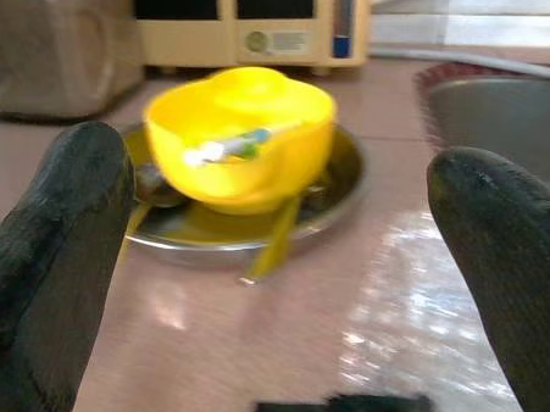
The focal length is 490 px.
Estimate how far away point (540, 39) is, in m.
0.575
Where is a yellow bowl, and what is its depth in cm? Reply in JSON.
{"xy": [238, 101], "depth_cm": 34.0}
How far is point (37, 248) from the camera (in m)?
0.066
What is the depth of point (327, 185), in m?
0.295
